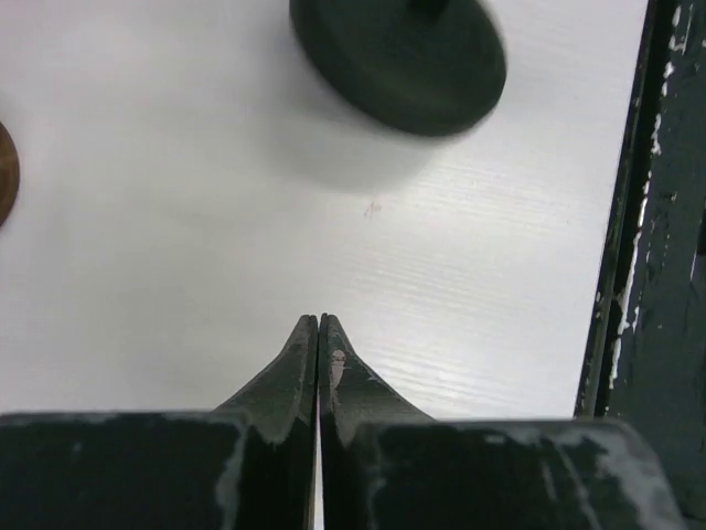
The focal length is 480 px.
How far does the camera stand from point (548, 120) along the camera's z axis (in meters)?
0.293

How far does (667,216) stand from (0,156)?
387mm

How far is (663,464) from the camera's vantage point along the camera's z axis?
0.958 ft

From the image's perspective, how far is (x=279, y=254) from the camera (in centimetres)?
27.1

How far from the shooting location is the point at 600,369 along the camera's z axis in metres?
0.293

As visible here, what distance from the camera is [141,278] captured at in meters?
0.261

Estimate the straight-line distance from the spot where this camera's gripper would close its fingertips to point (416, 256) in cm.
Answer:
14.2

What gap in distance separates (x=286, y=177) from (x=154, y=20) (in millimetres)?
117

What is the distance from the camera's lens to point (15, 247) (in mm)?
253

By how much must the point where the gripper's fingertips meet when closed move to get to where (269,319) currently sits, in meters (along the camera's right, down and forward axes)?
(-0.037, 0.012, 0.120)

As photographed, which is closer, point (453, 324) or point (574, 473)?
point (574, 473)

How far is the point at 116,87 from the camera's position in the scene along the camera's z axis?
261 mm

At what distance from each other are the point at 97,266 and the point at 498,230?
231 mm

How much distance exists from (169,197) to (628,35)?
0.293 metres

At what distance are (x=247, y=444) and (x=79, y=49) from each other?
0.983 feet

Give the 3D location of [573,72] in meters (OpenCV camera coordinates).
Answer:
(0.133, -0.117, 0.295)

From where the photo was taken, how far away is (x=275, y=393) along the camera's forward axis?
85mm

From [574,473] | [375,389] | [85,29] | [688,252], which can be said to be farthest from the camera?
[688,252]

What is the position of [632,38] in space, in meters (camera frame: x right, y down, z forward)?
(0.171, -0.139, 0.301)

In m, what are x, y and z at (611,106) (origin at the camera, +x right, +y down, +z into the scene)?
(0.157, -0.096, 0.298)

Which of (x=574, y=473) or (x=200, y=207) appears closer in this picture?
(x=574, y=473)

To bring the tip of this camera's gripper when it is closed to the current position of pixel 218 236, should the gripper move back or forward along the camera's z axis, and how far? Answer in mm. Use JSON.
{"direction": "forward", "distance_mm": 118}

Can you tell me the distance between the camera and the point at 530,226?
0.950 feet

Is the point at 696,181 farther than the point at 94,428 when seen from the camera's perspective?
Yes

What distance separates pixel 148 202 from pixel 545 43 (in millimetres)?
253

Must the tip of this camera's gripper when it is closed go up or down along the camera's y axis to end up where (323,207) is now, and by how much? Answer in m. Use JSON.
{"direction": "up", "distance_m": 0.052}

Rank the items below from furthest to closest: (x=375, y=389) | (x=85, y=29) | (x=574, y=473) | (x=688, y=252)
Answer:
(x=688, y=252) → (x=85, y=29) → (x=375, y=389) → (x=574, y=473)
